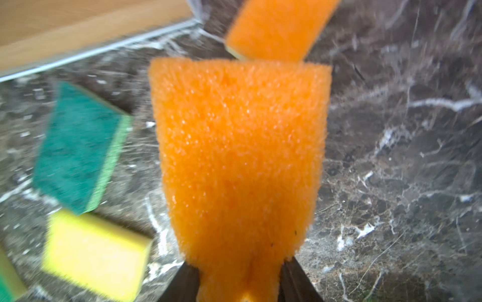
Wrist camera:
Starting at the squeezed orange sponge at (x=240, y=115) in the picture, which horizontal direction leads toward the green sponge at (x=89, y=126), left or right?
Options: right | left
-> left
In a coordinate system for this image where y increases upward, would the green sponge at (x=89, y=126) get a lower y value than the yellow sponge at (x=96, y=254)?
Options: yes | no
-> no
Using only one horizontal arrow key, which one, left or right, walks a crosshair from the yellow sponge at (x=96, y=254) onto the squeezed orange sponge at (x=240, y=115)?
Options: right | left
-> right
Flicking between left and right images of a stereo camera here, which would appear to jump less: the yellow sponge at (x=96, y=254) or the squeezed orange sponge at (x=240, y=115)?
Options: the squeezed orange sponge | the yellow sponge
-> the yellow sponge
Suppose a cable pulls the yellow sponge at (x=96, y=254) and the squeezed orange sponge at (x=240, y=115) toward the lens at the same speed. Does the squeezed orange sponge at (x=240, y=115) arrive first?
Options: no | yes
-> yes
